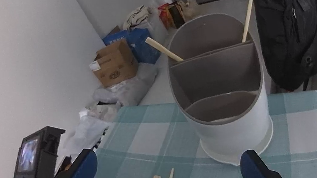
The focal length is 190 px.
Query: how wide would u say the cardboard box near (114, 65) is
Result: 11.8 in
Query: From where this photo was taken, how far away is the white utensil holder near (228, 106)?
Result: 8.1 in
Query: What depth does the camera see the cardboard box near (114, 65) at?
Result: 45.9 in
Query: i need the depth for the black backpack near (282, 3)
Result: 11.4 in
